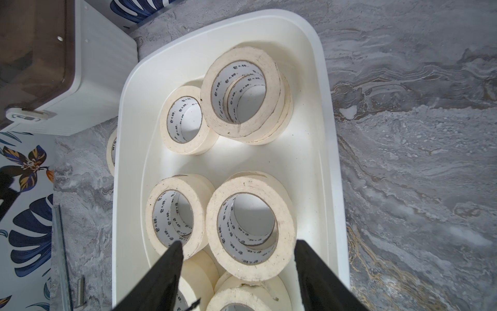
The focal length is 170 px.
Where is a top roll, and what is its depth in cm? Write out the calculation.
Position in the image: (247, 63)
Edge pixels: (237, 137), (249, 47)
Span in the image = sqrt((249 - 237)**2 + (137 - 47)**2) = 91 px
Actual span ~ 11.4 cm
Depth = focal length * actual span / span in the image = 170 * 11.4 / 91 = 21.3 cm
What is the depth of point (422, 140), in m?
0.215
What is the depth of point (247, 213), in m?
0.292
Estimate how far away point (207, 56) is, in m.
0.291
